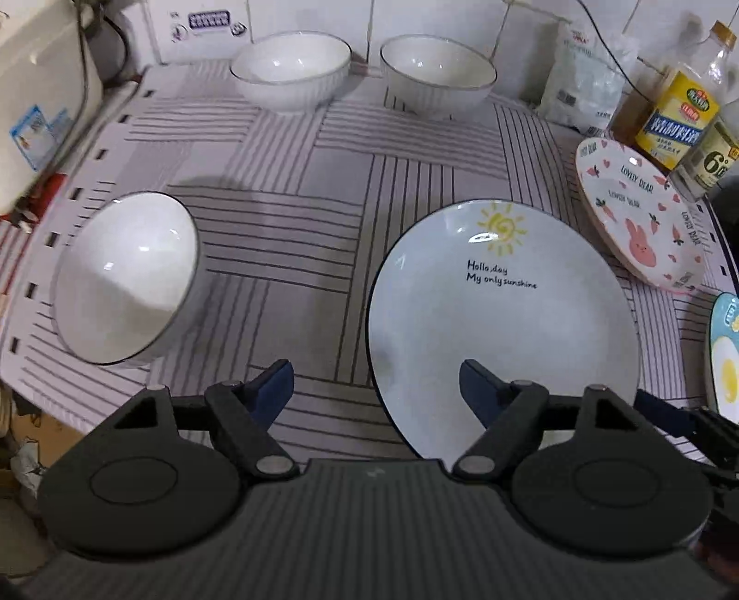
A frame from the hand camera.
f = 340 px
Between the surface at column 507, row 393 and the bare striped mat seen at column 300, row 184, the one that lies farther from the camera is the bare striped mat seen at column 300, row 184.
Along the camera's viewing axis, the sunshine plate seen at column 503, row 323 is 23.2 cm out.
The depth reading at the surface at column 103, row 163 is 27.3 cm.
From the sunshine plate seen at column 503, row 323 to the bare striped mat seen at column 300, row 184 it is 19.3 cm.
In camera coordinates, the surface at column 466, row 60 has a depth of 30.8 cm.
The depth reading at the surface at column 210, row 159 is 28.1 cm.
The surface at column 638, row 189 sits 31.0 cm from the camera.
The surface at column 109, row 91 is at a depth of 33.0 cm.
